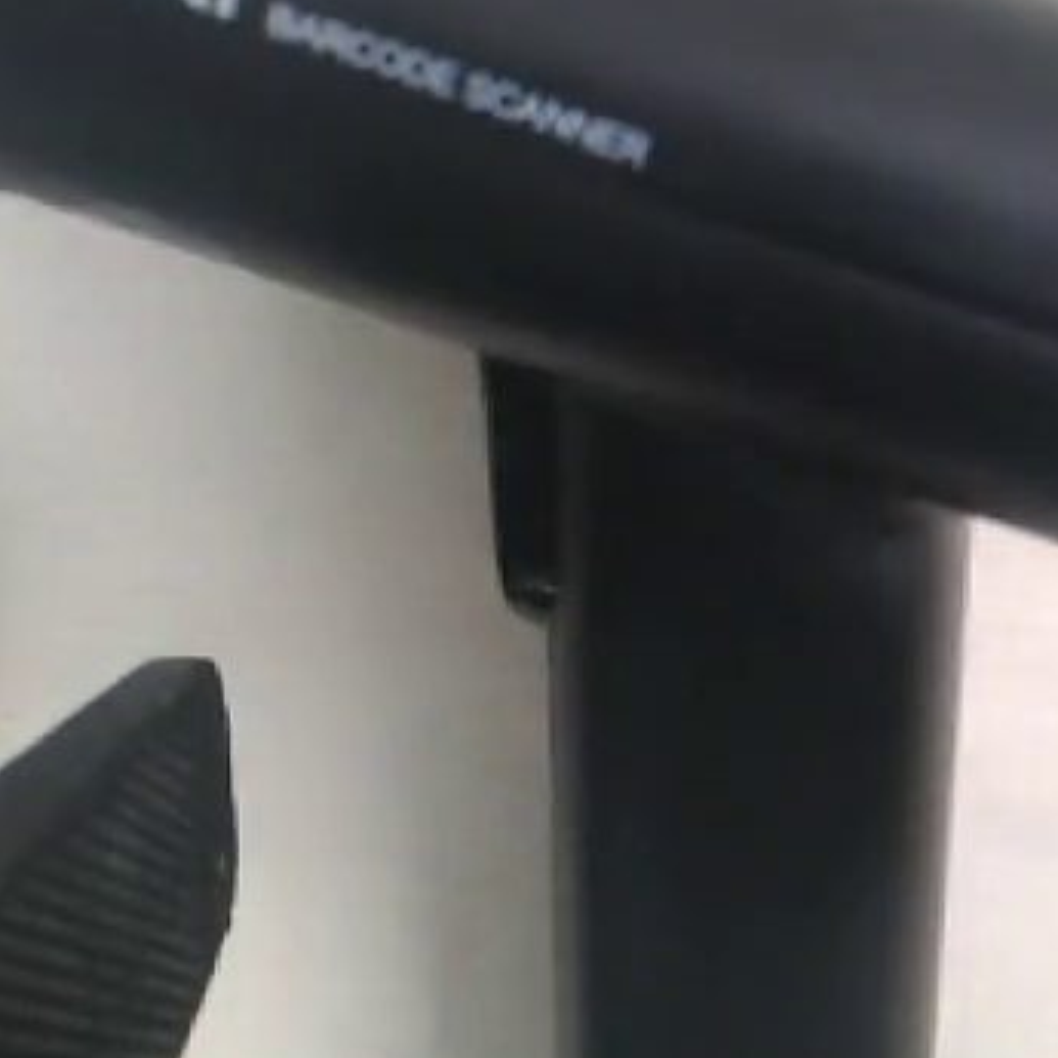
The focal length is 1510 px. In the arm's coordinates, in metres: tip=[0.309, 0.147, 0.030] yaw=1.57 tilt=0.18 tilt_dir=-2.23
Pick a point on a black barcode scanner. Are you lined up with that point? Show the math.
Black barcode scanner: pixel (841, 225)
Spot straight below the gripper: (711, 709)
Error right in the picture: about 0.009 m
Error up in the picture: about 0.046 m
Picture right, in the arm's axes = (cos(yaw), sin(yaw)) = (cos(1.57), sin(1.57)) = (0.001, 1.000)
Picture up, in the arm's axes = (-sin(yaw), cos(yaw)) = (-1.000, 0.001)
Move = error right * picture right + error up * picture up = 0.009 * (0.001, 1.000) + 0.046 * (-1.000, 0.001) = (-0.046, 0.009) m
New position = tip + move = (0.309, 0.147) + (-0.046, 0.009) = (0.263, 0.156) m
Length of the move = sqrt((-0.046)^2 + 0.009^2) = 0.047 m
Lined up (within 0.02 m)? 0.047 >= 0.02, so no
